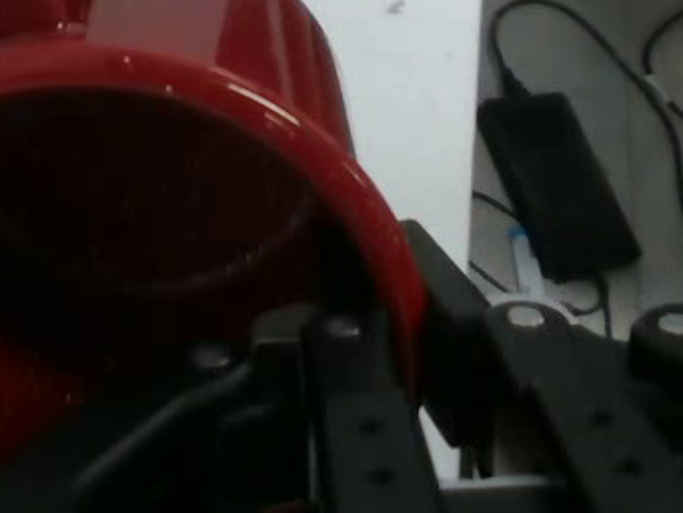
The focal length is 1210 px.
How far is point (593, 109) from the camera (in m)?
1.244
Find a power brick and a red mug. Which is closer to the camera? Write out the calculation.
Power brick: at (551, 177), depth: about 115.6 cm
Red mug: at (123, 247), depth: about 23.5 cm
Compare the depths: 23.5 < 115.6
Closer: red mug
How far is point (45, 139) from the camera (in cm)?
22.5
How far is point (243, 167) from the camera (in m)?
0.225
